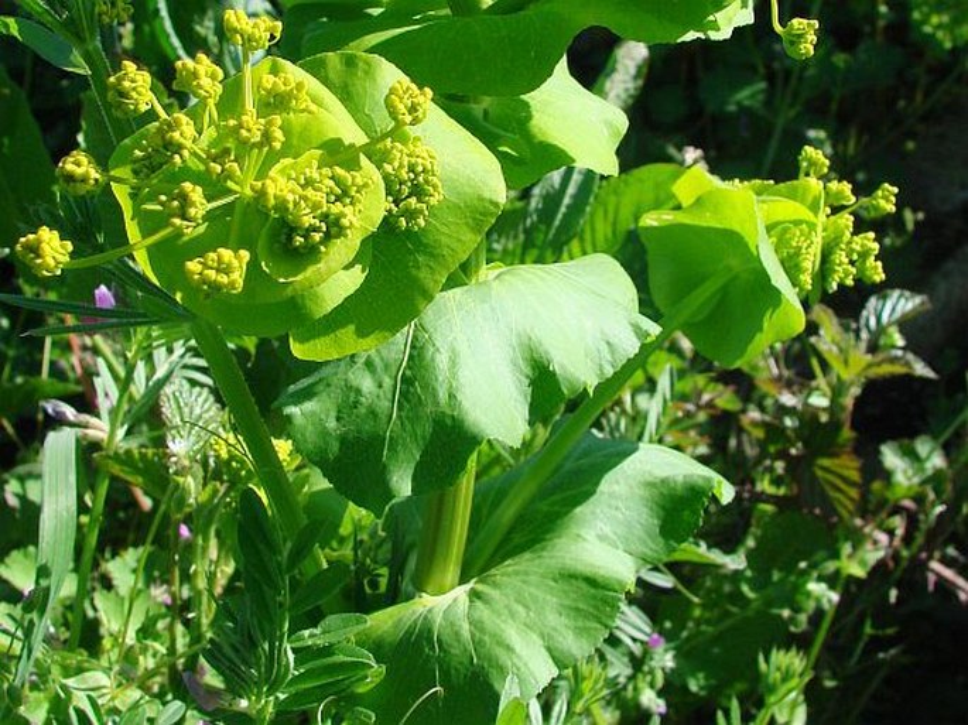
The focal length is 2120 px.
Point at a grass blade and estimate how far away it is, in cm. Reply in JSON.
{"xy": [51, 539], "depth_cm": 60.0}
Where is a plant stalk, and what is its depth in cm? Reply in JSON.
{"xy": [99, 500], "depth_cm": 66.2}
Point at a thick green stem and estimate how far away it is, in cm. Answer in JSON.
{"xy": [578, 428], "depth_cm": 64.5}
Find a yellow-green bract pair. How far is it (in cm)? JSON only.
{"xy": [305, 208], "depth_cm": 50.0}
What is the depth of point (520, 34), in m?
0.562
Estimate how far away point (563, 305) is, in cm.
59.9
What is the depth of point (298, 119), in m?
0.523
